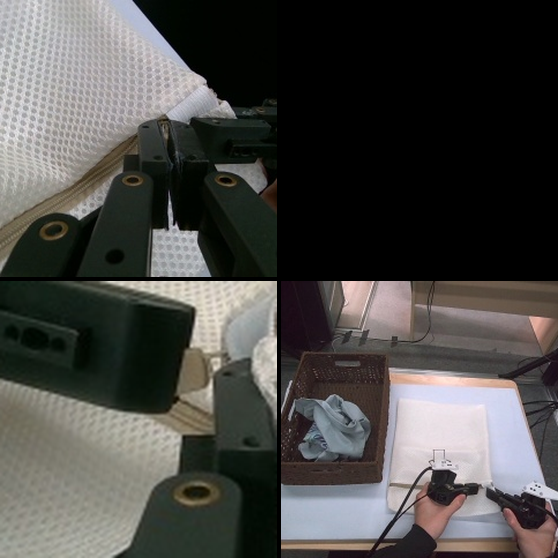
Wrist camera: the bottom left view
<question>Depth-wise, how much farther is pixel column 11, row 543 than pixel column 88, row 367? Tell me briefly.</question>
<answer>2.5 inches behind.</answer>
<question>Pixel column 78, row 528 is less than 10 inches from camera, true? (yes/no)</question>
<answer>yes</answer>
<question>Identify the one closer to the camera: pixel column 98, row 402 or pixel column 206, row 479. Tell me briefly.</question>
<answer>Pixel column 206, row 479 is closer to the camera.</answer>
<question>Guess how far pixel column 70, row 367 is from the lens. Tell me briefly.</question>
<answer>I'd estimate 4.7 inches.</answer>
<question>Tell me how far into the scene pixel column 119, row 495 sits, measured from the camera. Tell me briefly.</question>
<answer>Roughly 6.9 inches.</answer>
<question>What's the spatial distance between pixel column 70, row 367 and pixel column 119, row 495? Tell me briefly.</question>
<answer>Approximately 2.6 inches.</answer>
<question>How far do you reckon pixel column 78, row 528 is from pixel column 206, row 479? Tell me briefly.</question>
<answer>About 4.3 inches, straight-line.</answer>
